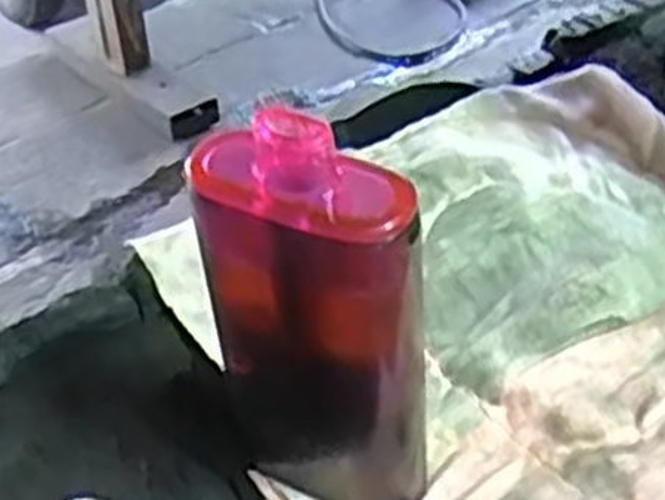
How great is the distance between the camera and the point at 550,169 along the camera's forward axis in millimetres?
335

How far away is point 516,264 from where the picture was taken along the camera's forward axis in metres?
0.30

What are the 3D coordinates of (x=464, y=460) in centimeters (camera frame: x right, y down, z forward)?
(3.2, 5.1, 26.5)

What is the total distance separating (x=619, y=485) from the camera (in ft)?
0.84

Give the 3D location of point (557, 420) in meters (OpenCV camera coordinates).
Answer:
(0.055, 0.041, 0.268)

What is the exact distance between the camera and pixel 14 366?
29.4cm

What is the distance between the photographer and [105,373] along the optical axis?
294 mm

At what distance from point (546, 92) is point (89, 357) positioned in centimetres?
17.4

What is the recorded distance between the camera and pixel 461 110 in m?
0.36

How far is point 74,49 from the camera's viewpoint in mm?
2596

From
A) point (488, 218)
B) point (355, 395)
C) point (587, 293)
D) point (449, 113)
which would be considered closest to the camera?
point (355, 395)

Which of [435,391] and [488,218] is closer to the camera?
[435,391]

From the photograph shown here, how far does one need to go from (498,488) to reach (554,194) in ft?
0.32

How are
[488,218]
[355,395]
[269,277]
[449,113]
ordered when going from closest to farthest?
[269,277], [355,395], [488,218], [449,113]

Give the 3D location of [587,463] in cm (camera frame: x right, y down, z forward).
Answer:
(6.1, 5.1, 26.3)

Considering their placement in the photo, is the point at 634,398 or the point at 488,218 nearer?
the point at 634,398

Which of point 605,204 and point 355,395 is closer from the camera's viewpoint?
point 355,395

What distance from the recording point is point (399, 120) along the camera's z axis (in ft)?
1.17

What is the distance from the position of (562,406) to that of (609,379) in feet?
0.05

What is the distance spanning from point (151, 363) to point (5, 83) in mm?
2592

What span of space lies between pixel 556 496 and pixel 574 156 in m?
0.12

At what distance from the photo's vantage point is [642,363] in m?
0.28

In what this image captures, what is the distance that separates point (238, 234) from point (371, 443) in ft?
0.24
